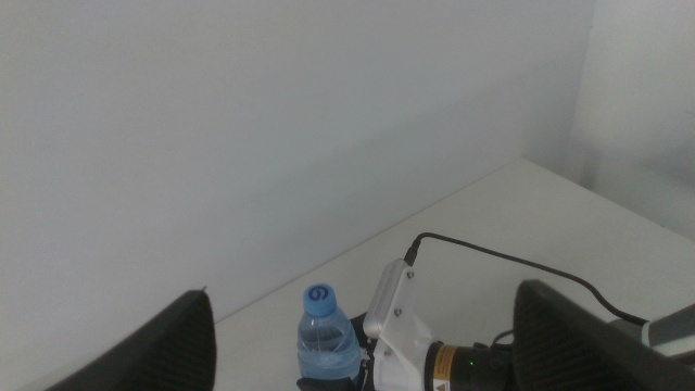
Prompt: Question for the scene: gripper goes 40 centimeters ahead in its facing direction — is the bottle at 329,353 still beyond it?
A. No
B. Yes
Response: A.

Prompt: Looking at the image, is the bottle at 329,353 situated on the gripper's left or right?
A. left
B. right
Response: A.

